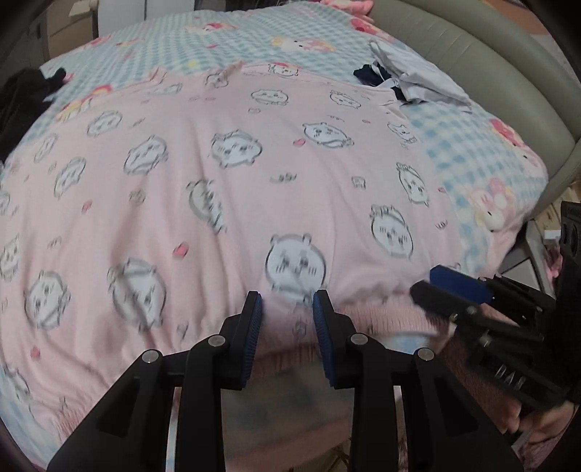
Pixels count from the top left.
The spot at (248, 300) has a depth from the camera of 4 in.
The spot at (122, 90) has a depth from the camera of 8 in.
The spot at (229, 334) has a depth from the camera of 3 in.
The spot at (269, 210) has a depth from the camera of 5 in.
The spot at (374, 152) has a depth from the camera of 7 in.
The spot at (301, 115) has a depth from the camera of 8 in.
